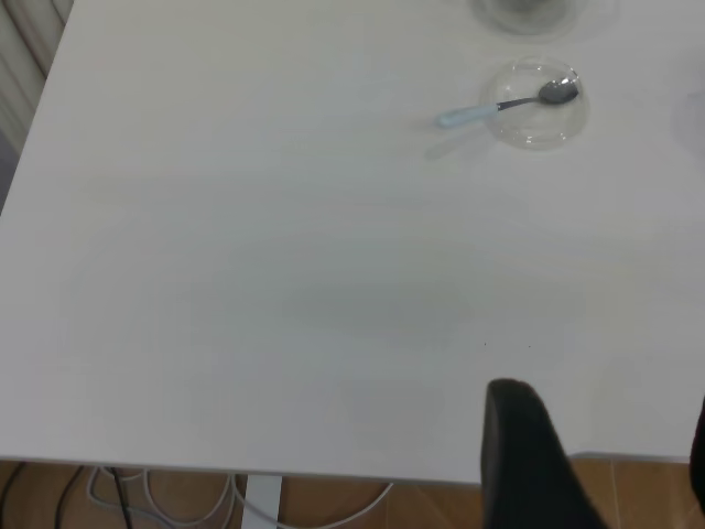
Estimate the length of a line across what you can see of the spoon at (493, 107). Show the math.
True size ≈ 12.4 cm
Opposite edges: (437, 122), (577, 87)
Size in pixels = √((577 − 437)² + (122 − 87)²) = 144 px
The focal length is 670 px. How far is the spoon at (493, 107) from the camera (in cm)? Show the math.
Depth = focal length × true size ÷ size in pixels = 670 × 12.4 ÷ 144 = 57.7 cm
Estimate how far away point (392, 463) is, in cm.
44.8
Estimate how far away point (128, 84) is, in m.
0.588
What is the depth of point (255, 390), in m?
0.471
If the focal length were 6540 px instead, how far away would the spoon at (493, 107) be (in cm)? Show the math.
Depth = focal length × true size ÷ size in pixels = 6540 × 12.4 ÷ 144 = 563.2 cm
